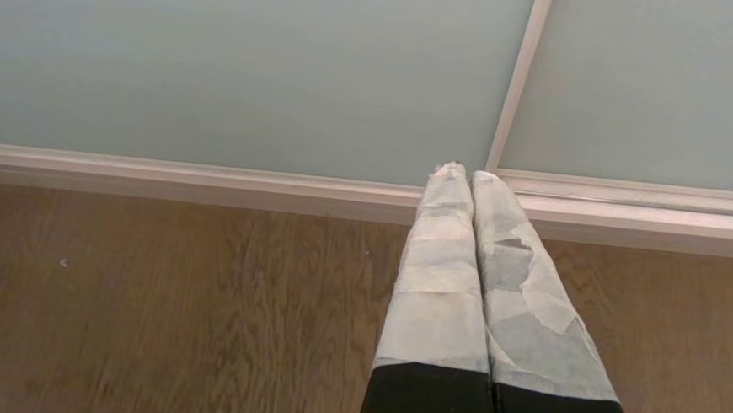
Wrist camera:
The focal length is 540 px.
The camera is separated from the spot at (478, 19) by 44.6 cm.
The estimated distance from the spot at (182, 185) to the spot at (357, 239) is 24.7 cm.
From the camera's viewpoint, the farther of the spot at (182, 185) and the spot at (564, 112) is the spot at (182, 185).
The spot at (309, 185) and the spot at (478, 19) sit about 34.7 cm from each other.
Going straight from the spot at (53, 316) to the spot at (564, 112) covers 67.3 cm.
